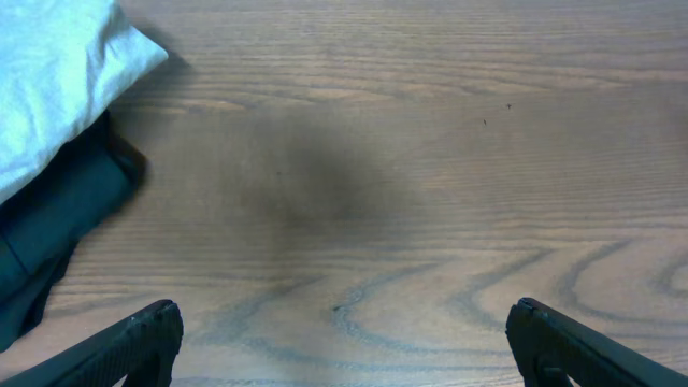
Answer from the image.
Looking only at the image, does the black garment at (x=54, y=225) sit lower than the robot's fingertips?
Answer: No.
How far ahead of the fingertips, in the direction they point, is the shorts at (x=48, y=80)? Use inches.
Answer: About 6.5 inches.
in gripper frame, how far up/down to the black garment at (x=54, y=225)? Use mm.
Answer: 59 millimeters down.
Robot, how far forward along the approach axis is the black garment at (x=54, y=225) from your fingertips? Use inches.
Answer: About 5.7 inches.
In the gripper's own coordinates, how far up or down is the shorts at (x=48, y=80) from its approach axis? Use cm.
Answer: 4.0 centimeters up.
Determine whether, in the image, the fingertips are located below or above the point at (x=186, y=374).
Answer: Above.
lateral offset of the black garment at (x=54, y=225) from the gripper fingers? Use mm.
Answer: 212 millimeters to the left.
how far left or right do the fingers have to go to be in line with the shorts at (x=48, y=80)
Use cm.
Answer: 19.5 centimeters to the left.
